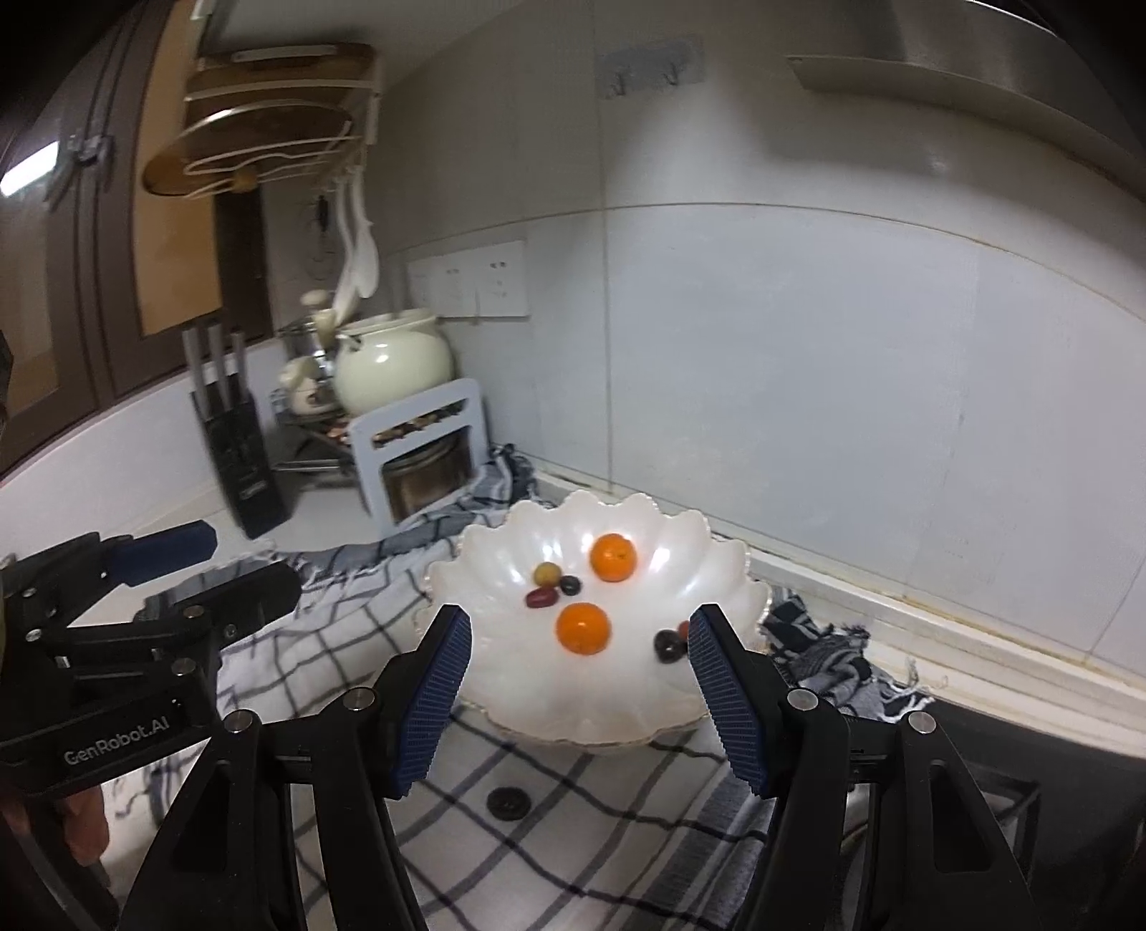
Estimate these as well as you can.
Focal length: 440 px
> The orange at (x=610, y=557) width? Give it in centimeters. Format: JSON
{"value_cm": 4.5}
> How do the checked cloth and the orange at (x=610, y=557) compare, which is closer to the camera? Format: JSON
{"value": "checked cloth"}
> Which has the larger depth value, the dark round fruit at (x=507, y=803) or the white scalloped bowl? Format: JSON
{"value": "white scalloped bowl"}
